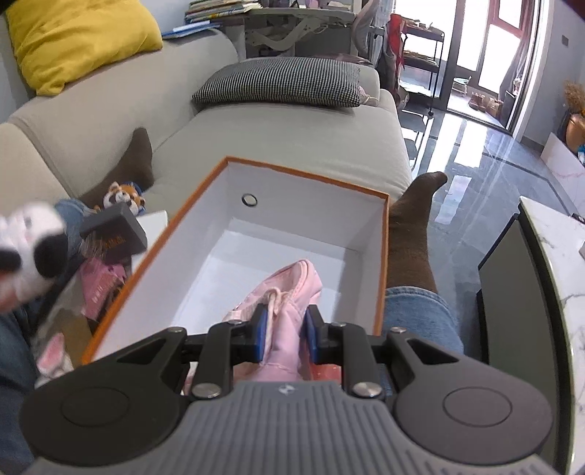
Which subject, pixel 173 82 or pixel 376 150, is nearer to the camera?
pixel 376 150

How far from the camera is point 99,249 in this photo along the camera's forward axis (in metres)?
0.30

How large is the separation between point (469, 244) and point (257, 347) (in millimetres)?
1082

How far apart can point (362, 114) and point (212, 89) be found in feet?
1.49

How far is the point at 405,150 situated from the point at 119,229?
0.66 m

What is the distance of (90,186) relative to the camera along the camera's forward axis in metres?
0.45

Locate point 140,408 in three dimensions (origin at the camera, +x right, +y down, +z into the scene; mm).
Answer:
(-33, 36, 46)

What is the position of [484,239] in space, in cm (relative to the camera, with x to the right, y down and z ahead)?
(82.0, -3.2, 92.3)

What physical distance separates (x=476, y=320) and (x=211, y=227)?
0.80 meters

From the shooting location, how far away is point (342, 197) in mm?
322

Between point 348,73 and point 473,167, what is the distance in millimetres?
1147

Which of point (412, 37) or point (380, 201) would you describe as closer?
point (380, 201)

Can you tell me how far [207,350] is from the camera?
7.6cm

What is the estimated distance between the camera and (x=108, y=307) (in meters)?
0.24

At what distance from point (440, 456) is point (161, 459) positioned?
0.05m

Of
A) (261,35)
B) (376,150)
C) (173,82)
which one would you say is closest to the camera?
(376,150)

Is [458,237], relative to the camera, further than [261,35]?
No

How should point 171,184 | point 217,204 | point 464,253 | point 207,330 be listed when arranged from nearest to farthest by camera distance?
point 207,330, point 217,204, point 171,184, point 464,253

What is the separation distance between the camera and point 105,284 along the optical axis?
0.784ft

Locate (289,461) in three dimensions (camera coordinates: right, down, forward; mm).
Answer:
(0, 37, 36)

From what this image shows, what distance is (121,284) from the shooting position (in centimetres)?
25.4

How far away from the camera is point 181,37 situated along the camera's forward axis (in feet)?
2.16

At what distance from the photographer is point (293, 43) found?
1050 mm
